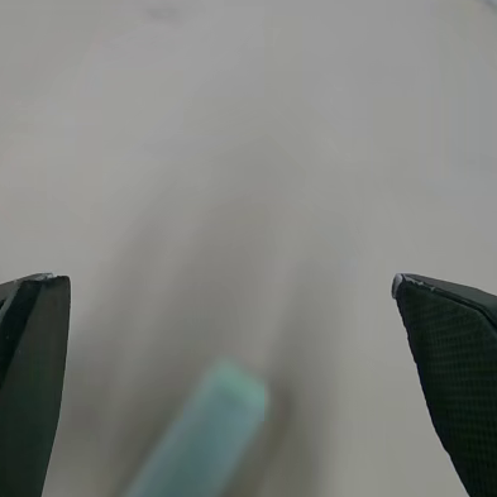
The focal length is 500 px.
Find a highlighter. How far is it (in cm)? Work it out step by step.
Pixel: (191, 468)
Opposite edges: (154, 445), (223, 493)
Size in pixels = √((223 − 154)² + (493 − 445)²) = 84 px
Real size ≈ 2.6 cm
Distance = focal length × real size / size in pixels = 500 × 2.6 / 84 = 15.5 cm
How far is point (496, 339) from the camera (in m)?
0.069
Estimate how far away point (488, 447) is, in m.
0.071
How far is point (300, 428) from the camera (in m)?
0.171
